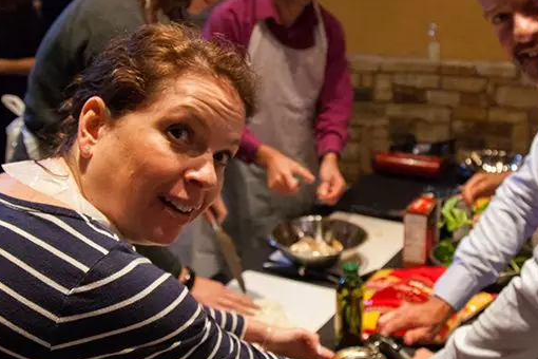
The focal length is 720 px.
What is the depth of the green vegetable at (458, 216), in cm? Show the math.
Edge pixels: (455, 195), (455, 232)
Actual span ~ 11.7 cm
Apparent span = 232 - 195 = 37 px
Depth = focal length * actual span / apparent span = 720 * 11.7 / 37 = 227.7 cm
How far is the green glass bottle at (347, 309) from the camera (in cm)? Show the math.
Edge pixels: (350, 260), (348, 347)
Actual span ~ 18.9 cm
Apparent span = sqrt((350 - 348)**2 + (347 - 260)**2) = 87 px
Depth = focal length * actual span / apparent span = 720 * 18.9 / 87 = 156.4 cm
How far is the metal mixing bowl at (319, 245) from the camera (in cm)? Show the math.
Edge pixels: (273, 230), (364, 242)
Actual span ~ 27.8 cm
Apparent span = sqrt((364 - 273)**2 + (242 - 230)**2) = 92 px
Depth = focal length * actual span / apparent span = 720 * 27.8 / 92 = 217.6 cm
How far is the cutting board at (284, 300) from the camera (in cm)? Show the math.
Edge pixels: (245, 284), (335, 304)
Actual span ~ 23.3 cm
Apparent span = sqrt((335 - 245)**2 + (304 - 284)**2) = 92 px
Depth = focal length * actual span / apparent span = 720 * 23.3 / 92 = 182.3 cm
